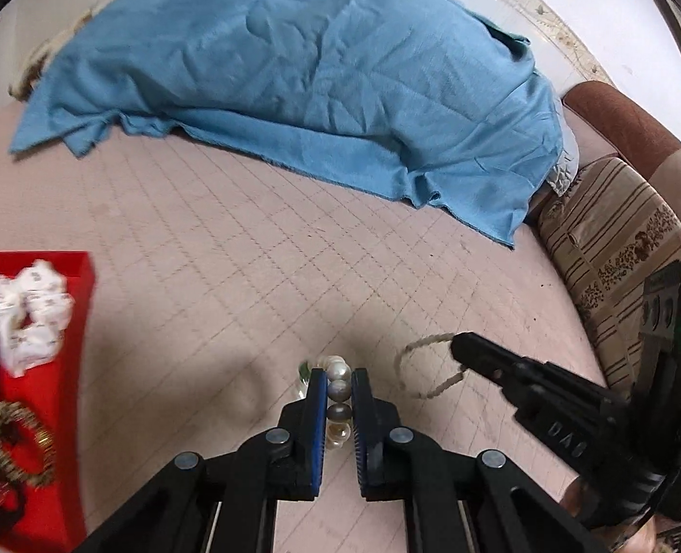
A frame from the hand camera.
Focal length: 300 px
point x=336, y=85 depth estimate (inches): 14
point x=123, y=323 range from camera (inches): 7
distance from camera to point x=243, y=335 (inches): 9
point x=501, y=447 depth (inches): 10
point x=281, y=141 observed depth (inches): 16
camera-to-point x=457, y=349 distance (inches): 7
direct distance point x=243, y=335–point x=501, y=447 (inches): 11
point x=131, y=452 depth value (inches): 5
